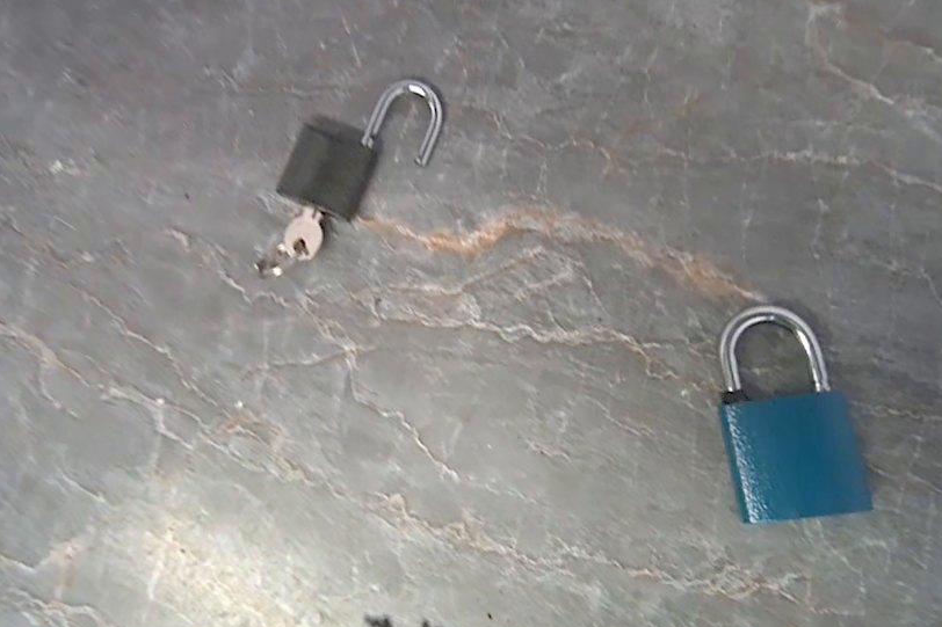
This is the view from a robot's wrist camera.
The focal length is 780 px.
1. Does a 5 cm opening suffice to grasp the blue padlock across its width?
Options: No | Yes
Yes
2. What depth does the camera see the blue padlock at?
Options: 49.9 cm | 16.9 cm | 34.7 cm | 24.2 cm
24.2 cm
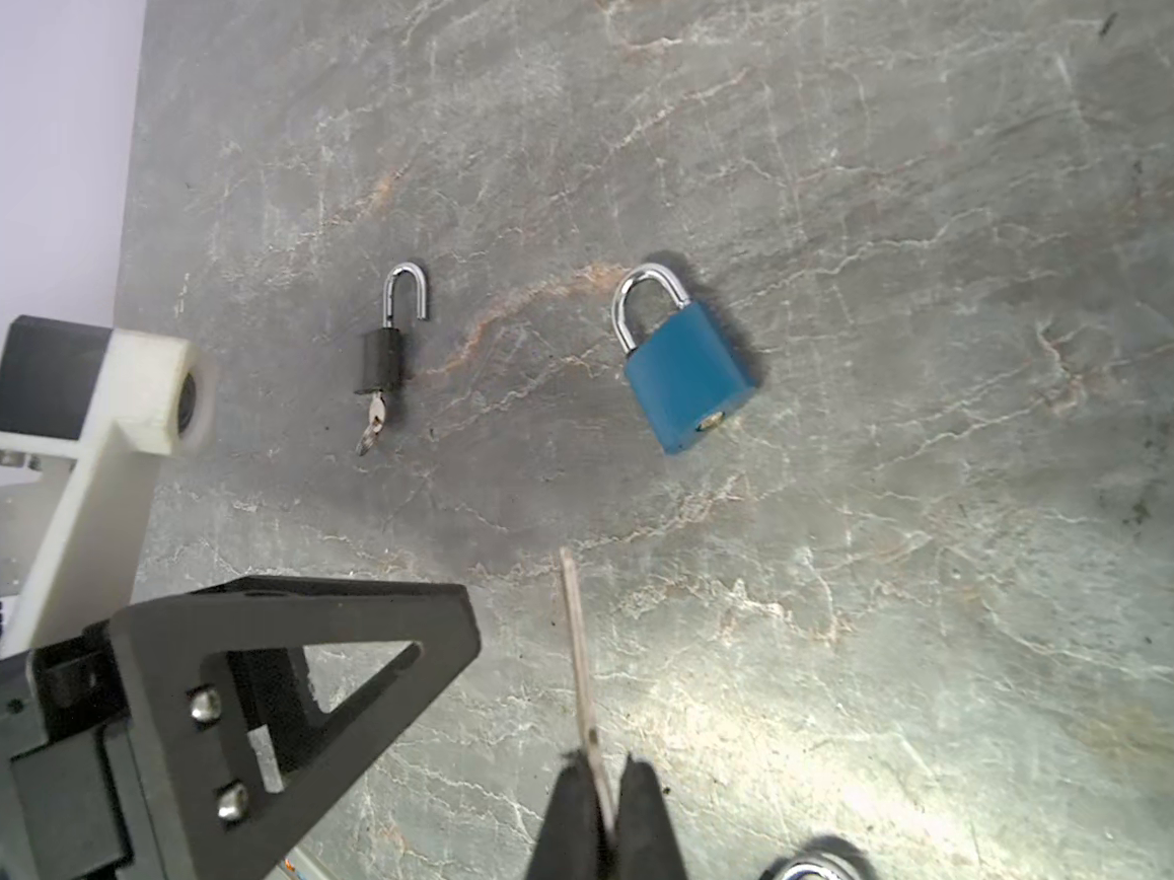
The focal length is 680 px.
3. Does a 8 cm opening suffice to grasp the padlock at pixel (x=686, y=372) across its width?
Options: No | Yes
Yes
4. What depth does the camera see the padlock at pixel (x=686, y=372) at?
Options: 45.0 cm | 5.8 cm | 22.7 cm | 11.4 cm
22.7 cm
